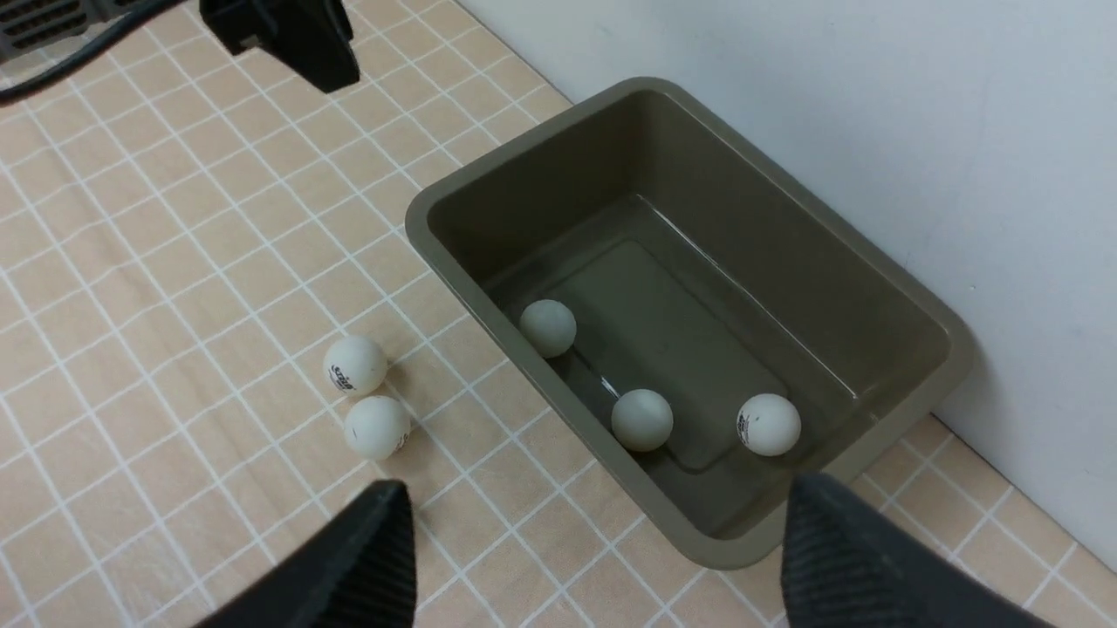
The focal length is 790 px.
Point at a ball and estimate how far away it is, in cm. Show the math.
Location: (770, 426)
Edge pixels: (736, 424), (800, 424)
Size in the image = 800 - 736 = 64 px
Physical size: about 3.9 cm
Depth = focal length * physical size / size in the image = 790 * 3.9 / 64 = 48.1 cm
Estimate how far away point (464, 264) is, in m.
0.557
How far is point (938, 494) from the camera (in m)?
0.514
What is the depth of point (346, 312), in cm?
56.4
